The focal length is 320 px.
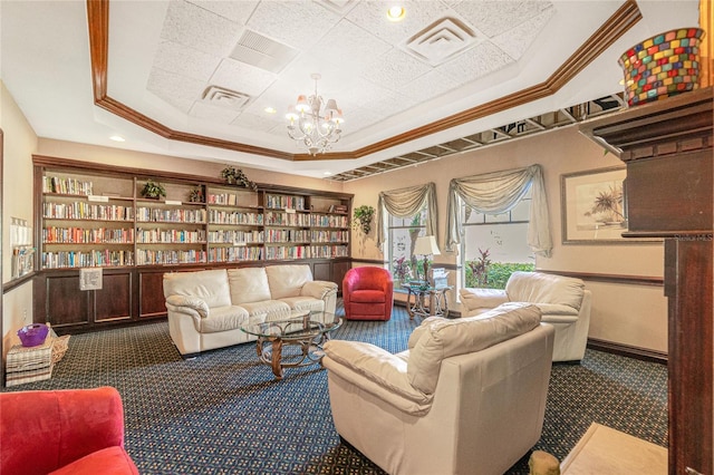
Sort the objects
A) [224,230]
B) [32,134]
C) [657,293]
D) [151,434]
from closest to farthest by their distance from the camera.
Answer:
[151,434]
[657,293]
[32,134]
[224,230]

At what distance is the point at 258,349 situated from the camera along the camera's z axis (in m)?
3.28

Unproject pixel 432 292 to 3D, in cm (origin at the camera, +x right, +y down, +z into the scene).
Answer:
(119, 87, 498)

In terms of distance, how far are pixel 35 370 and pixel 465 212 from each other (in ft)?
18.7

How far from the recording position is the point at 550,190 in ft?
14.0

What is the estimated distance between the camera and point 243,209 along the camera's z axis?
20.4 ft

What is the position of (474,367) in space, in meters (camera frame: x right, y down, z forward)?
(0.52, 0.58, 1.41)

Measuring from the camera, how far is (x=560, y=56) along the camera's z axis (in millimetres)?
2781

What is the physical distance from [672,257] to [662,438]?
216 centimetres

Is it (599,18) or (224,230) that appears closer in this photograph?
(599,18)

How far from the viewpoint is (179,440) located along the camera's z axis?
2078 millimetres

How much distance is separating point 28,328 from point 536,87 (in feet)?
18.6

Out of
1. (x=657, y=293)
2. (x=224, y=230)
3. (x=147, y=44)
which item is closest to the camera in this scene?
(x=147, y=44)

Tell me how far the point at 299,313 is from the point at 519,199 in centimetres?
347

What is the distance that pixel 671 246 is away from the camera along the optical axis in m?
0.78

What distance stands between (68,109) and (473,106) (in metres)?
4.62

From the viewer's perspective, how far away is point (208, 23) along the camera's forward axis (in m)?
2.58

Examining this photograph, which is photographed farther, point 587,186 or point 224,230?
point 224,230

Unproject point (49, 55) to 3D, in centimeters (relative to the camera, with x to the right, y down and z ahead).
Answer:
(-238, -141, 244)

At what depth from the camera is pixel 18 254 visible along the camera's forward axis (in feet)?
10.9

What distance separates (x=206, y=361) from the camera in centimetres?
342

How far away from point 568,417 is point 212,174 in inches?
234

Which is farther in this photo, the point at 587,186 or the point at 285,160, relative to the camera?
the point at 285,160
